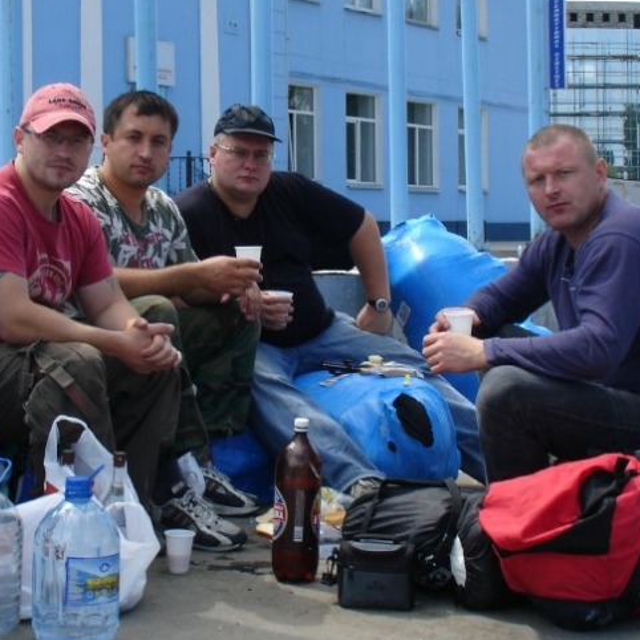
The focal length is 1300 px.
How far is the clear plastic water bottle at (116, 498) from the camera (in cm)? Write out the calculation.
Edge pixels: (121, 452), (120, 531)
Physical size ≈ 24.5 cm
Size in the image = sqrt((121 - 120)^2 + (531 - 452)^2) = 79 px
Depth = focal length * physical size / size in the image = 1300 * 24.5 / 79 = 403.2 cm
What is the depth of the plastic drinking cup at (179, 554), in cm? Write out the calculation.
Edge pixels: (179, 528), (179, 574)
Physical size ≈ 15.1 cm
Size in the image = 574 - 528 = 46 px
Depth = focal length * physical size / size in the image = 1300 * 15.1 / 46 = 426.7 cm
